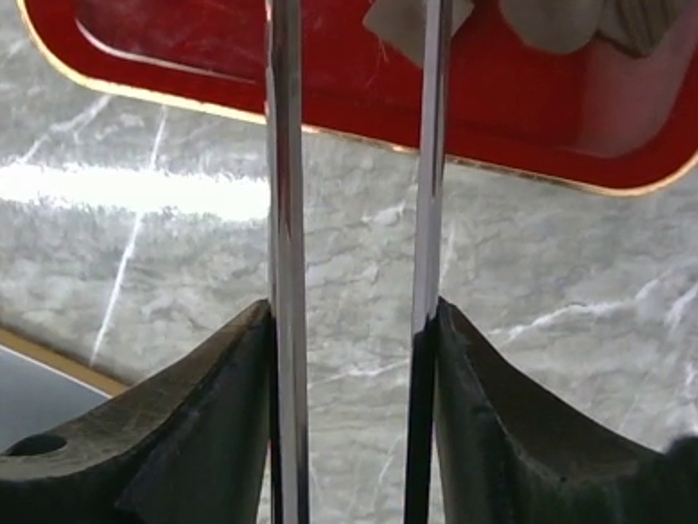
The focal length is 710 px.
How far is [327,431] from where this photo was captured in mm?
325

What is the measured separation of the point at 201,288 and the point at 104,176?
2.36 inches

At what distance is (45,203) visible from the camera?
295mm

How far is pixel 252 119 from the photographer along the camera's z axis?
9.87 inches

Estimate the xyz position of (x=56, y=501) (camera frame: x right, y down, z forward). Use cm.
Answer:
(-2.1, 1.7, 5.2)

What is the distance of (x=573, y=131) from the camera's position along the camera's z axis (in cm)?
25.0

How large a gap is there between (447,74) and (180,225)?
0.12m

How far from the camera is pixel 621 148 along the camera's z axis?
25.0 centimetres

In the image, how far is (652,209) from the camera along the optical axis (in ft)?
0.86

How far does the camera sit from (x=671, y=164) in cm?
23.5

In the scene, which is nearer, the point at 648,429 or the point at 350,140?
the point at 350,140

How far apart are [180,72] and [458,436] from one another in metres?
0.20

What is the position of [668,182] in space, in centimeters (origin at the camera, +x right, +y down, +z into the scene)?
(10.9, -2.7, 23.4)

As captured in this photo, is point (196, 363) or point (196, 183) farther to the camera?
point (196, 183)

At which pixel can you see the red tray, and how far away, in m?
[151,0], 0.251 m

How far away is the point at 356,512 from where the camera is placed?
0.34 m

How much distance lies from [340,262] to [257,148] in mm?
57

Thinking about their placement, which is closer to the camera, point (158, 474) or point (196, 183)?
point (158, 474)
